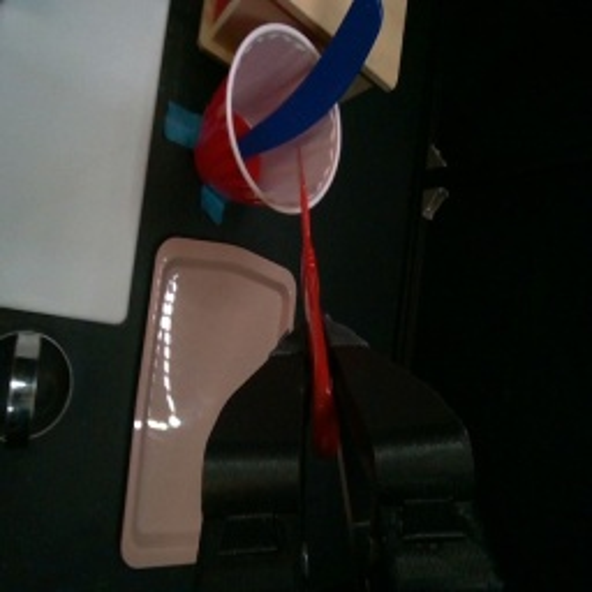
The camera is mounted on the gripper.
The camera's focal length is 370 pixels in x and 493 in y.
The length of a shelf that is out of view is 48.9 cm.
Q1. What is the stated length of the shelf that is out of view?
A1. The stated length of the shelf is 48.9 cm.

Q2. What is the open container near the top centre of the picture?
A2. A red plastic cup

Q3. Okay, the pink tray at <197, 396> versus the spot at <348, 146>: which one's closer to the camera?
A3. the pink tray at <197, 396>

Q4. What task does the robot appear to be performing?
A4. Moving a utensil at a cup

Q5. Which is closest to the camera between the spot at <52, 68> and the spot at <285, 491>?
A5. the spot at <285, 491>

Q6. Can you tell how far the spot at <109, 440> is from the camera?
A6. 29.4 cm

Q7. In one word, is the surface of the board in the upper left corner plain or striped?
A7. Plain

